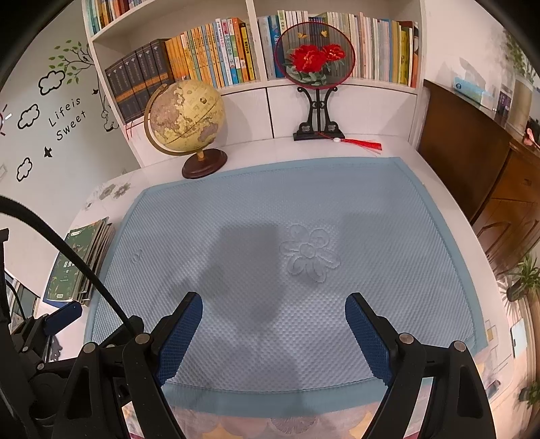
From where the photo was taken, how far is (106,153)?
4.518 ft

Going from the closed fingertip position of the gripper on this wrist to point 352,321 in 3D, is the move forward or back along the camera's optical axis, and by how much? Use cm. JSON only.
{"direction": "back", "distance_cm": 2.8}

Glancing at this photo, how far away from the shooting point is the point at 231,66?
1.433 ft

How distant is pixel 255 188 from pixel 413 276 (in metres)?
0.354

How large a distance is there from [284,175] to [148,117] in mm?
357

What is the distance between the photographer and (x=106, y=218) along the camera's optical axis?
430 millimetres

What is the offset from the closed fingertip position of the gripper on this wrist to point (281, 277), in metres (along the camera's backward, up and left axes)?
(-0.181, -0.023, -0.014)

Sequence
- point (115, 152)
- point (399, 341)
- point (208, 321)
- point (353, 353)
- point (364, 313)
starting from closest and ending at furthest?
1. point (399, 341)
2. point (364, 313)
3. point (353, 353)
4. point (208, 321)
5. point (115, 152)

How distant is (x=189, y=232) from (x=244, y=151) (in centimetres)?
31.2

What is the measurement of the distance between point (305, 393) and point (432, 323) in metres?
0.209

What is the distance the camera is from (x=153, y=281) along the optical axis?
0.329 m

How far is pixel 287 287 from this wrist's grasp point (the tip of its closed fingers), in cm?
17.5

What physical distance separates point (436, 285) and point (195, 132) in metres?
0.558

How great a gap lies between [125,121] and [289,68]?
0.539m

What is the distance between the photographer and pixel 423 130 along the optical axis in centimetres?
50.2

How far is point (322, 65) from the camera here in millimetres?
387

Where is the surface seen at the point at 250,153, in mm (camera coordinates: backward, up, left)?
(-555, 238, 60)

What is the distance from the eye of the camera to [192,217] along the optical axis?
415 mm

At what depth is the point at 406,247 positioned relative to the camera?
30.8 centimetres

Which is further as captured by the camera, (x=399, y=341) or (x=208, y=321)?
(x=208, y=321)

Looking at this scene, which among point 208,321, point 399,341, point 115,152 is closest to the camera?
point 399,341

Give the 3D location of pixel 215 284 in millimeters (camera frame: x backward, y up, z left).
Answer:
(-315, -74, 89)

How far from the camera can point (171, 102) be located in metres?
0.338

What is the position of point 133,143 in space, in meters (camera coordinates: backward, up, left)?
(-0.547, 0.323, 0.477)

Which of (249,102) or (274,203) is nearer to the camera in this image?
(274,203)

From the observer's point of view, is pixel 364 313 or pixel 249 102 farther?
pixel 249 102

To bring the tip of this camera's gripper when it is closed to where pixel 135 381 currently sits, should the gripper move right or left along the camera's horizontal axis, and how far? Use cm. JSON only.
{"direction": "left", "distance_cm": 4.6}
